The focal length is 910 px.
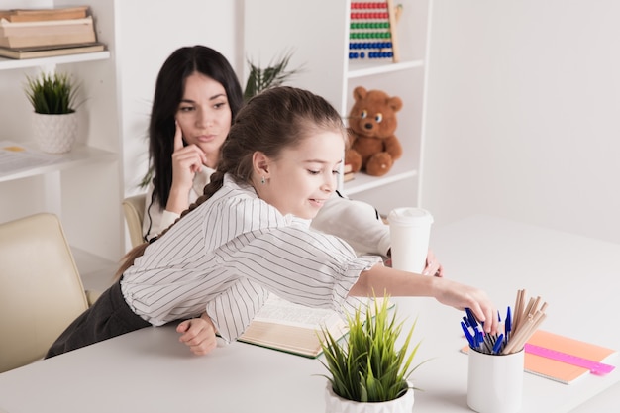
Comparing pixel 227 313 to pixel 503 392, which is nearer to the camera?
pixel 503 392

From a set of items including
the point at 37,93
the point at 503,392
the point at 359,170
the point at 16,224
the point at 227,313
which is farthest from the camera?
the point at 359,170

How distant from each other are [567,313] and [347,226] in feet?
2.01

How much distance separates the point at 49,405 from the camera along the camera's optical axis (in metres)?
1.45

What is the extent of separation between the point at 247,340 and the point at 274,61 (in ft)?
6.52

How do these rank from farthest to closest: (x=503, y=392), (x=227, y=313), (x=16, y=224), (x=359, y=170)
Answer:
1. (x=359, y=170)
2. (x=16, y=224)
3. (x=227, y=313)
4. (x=503, y=392)

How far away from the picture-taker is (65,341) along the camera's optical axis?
1.86m

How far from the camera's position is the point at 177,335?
1.73 m

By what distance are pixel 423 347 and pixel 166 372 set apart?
48 cm

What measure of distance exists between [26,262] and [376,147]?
1972 millimetres

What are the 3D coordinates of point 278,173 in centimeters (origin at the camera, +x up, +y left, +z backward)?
(6, 6, -164)

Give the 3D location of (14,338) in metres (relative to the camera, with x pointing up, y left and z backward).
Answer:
(-0.29, 0.65, -2.01)

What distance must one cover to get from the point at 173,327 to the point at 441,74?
8.89ft

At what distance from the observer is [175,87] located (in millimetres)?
2646

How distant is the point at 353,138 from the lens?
147 inches

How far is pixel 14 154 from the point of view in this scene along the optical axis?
2.93 m

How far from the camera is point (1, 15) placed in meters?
2.80

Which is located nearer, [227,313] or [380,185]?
[227,313]

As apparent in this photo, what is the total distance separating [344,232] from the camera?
7.45 ft

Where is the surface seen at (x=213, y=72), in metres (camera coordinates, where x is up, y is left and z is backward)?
(0.39, 0.28, -2.66)

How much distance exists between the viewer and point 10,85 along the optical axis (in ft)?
10.1

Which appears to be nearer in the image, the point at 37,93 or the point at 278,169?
the point at 278,169

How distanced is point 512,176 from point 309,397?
272 centimetres
